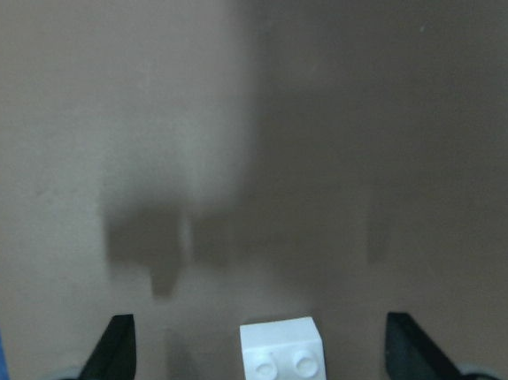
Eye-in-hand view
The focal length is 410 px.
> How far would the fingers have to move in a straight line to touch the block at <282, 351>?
1.6 cm in a straight line.
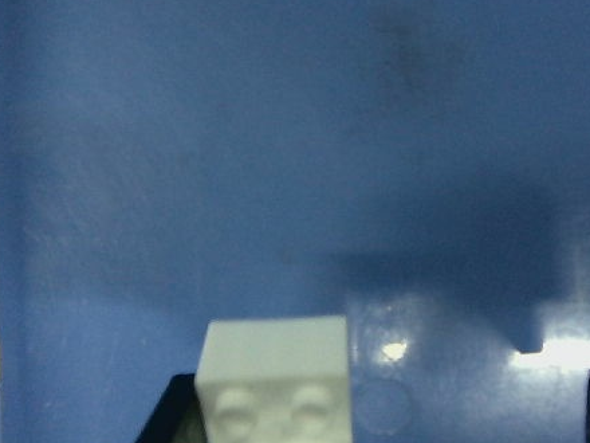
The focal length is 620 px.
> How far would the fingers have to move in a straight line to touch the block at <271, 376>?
4.2 cm in a straight line.
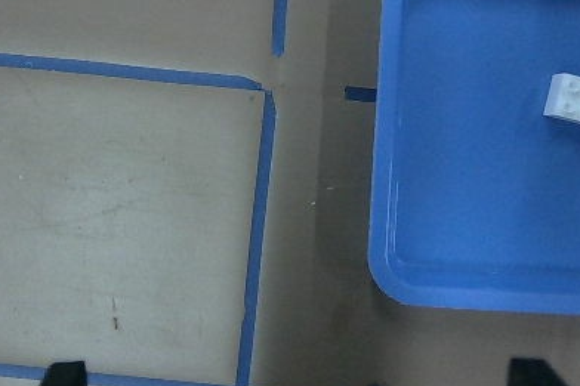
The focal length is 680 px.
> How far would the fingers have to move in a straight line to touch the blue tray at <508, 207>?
40.9 cm in a straight line.
